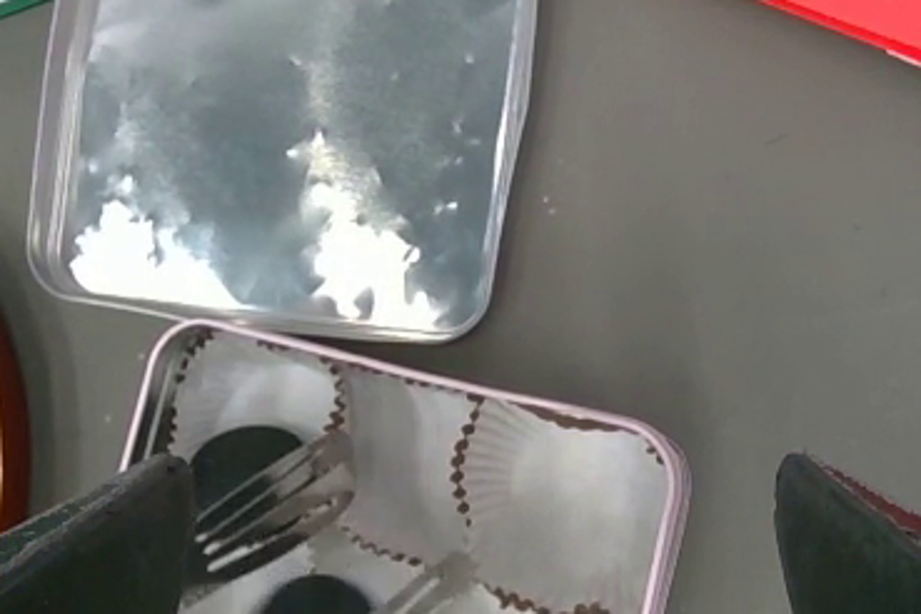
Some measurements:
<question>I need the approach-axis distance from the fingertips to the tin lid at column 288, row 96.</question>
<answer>About 9.1 in, forward only.</answer>
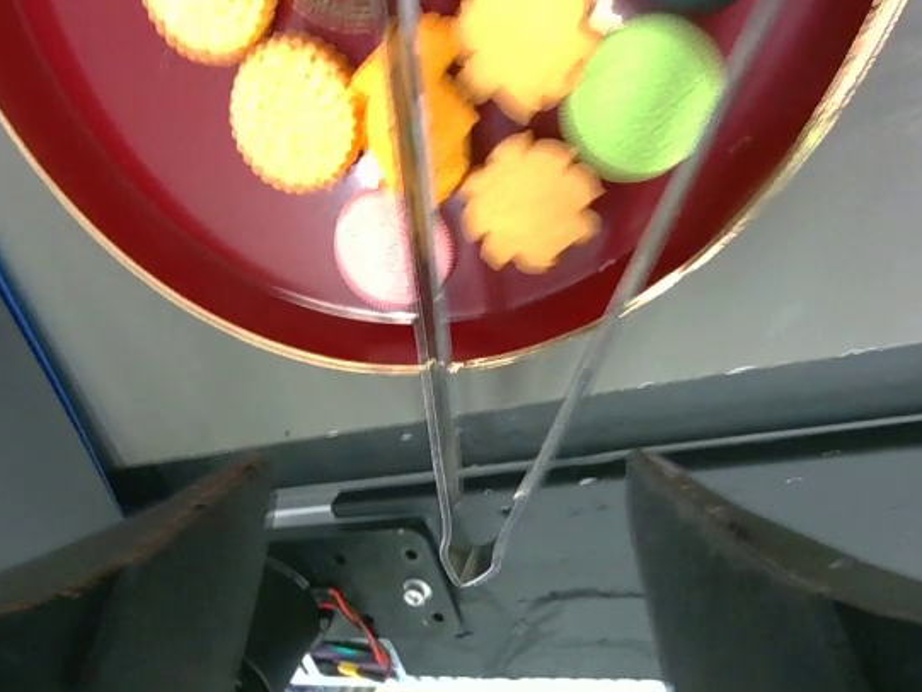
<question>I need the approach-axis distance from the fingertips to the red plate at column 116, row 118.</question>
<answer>About 6.4 in, forward only.</answer>
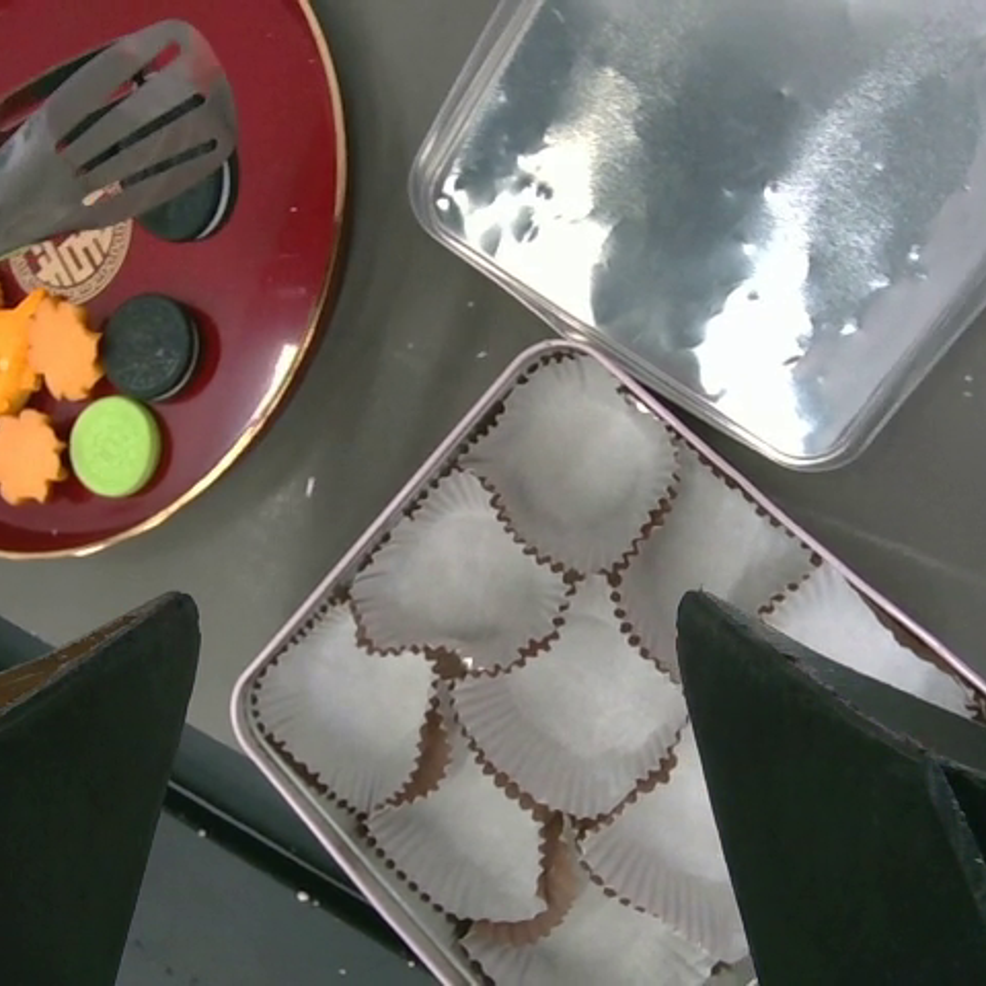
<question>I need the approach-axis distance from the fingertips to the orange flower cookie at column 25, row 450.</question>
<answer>About 6.5 in, forward only.</answer>
